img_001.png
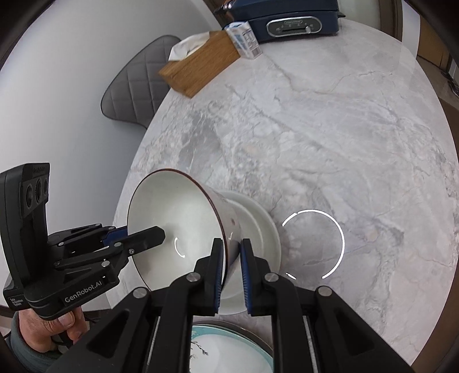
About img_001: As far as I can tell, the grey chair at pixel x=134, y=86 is 58.4 centimeters from the camera.
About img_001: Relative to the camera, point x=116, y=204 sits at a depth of 83.5 centimeters.
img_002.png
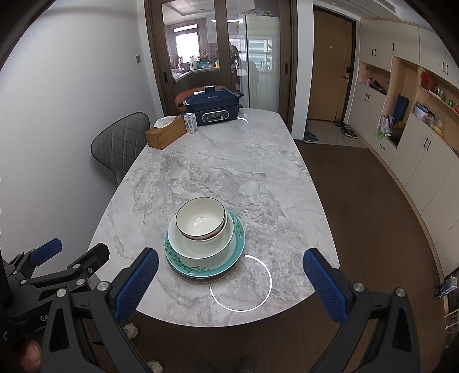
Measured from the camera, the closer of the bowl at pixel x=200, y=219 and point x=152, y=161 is the bowl at pixel x=200, y=219.
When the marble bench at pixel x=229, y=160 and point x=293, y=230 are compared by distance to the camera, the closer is point x=293, y=230.
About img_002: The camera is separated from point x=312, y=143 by 244.1 centimeters.
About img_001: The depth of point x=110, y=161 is 75.9 centimeters.
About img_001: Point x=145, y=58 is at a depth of 53.3 centimeters.
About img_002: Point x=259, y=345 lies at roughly 87.8 centimeters from the camera.
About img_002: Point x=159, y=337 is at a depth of 91.6 centimeters.
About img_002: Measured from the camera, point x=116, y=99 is 108.6 centimeters away.
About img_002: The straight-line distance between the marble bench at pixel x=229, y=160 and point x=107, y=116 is 109.5 centimeters.
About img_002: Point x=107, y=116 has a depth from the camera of 101.9 centimeters.
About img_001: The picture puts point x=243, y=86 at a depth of 34.6 centimeters.
